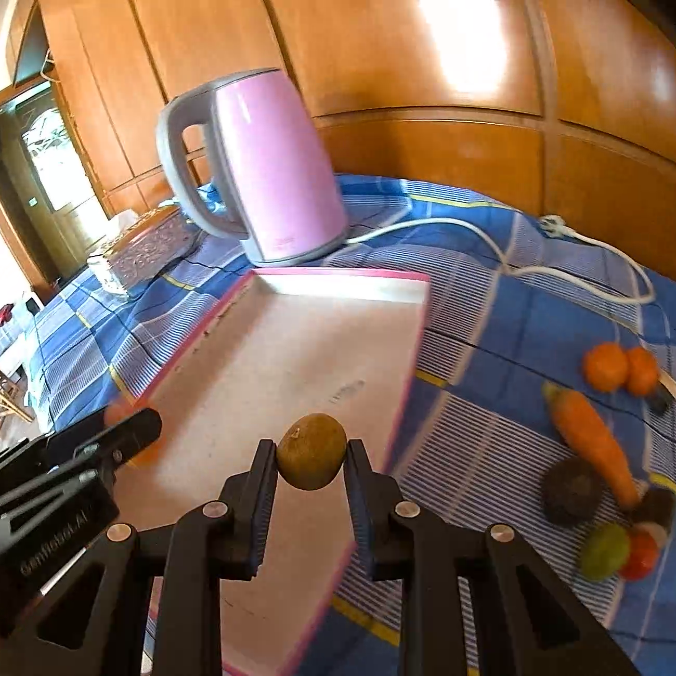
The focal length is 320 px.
Q1. If a plate must go to the left of both the small brown round fruit at [310, 451] and the dark avocado at [571, 489] in the image, which one must it go beside, the small brown round fruit at [310, 451] or the dark avocado at [571, 489]?
A1. The small brown round fruit.

Q2. If a vertical line swept across the image from left to right, which would it hit last: the small brown round fruit at [310, 451] or the dark avocado at [571, 489]?
A2. The dark avocado.

